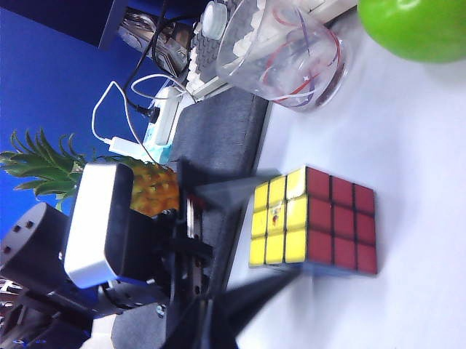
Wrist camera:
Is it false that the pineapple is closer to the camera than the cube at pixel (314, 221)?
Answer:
yes
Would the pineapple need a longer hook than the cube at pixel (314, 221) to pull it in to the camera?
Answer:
yes
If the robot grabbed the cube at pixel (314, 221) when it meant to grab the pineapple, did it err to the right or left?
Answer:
right
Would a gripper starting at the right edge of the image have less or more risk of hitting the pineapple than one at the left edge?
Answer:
less
